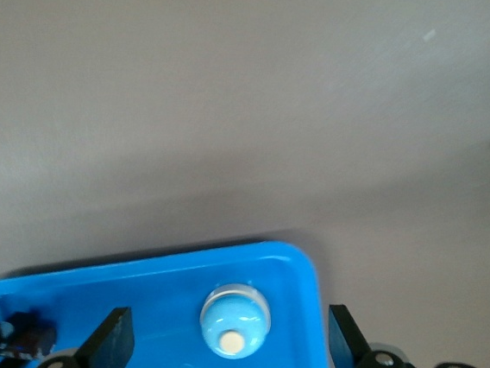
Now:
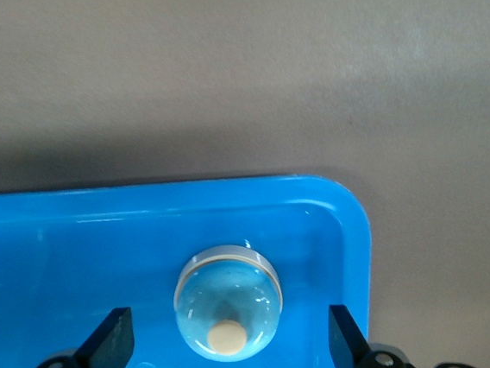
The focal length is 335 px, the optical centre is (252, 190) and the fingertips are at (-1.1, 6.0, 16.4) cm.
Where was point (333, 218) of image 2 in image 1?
[290, 267]
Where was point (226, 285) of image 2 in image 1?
[230, 309]
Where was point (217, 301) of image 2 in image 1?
[225, 320]
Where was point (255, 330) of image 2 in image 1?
[250, 337]
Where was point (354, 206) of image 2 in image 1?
[303, 259]
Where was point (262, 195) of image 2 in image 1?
[246, 255]
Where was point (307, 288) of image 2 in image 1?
[286, 310]
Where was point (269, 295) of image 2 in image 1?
[259, 315]
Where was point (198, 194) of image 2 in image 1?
[207, 257]
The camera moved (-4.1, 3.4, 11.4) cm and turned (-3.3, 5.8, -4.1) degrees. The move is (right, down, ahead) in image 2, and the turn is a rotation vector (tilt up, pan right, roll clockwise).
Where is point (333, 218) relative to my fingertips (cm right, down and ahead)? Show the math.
Same point in image 1: (290, 267)
Lens distortion: small
Without the rotation = (290, 267) rotated by (3.3, -5.8, 4.1) degrees = (251, 248)
Parallax in x = 251 - 333 = -82 px
Pixels from centre = 251 - 252 = -1 px
Depth = (focal length * move right - pixels from centre * move ahead) / parallax = (335 * (-4.1) - (-1) * 11.4) / (-82) = (-1373.5 - (-11.4)) / (-82) = -1362.1 / (-82) = 16.6 cm
Right of the camera = (x - centre x) * depth / focal length = (333 - 252) * 16.6 / 335 = 4.0 cm
Down from the camera = (y - centre y) * depth / focal length = (218 - 190) * 16.6 / 335 = 1.4 cm
From the fingertips = (right, down, depth) - fingertips = (4.0, 1.4, 16.6) - (-1.1, 6.0, 16.4) = (5.1, -4.6, 0.2) cm
Between the fingers? no
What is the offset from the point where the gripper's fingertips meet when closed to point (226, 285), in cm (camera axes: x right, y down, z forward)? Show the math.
Same point in image 1: (230, 309)
Lens distortion: small
Without the rotation = (230, 309) rotated by (3.3, -5.8, 4.1) degrees = (189, 286)
Parallax in x = 189 - 226 = -37 px
Pixels from centre = 189 - 252 = -63 px
Depth = (focal length * move right - pixels from centre * move ahead) / parallax = (335 * (-4.1) - (-63) * 11.4) / (-37) = (-1373.5 - (-718.2)) / (-37) = -655.3 / (-37) = 17.7 cm
Right of the camera = (x - centre x) * depth / focal length = (226 - 252) * 17.7 / 335 = -1.4 cm
Down from the camera = (y - centre y) * depth / focal length = (285 - 190) * 17.7 / 335 = 5.0 cm
From the fingertips = (right, down, depth) - fingertips = (-1.4, 5.0, 17.7) - (-1.1, 6.0, 16.4) = (-0.3, -1.0, 1.3) cm
Between the fingers? maybe
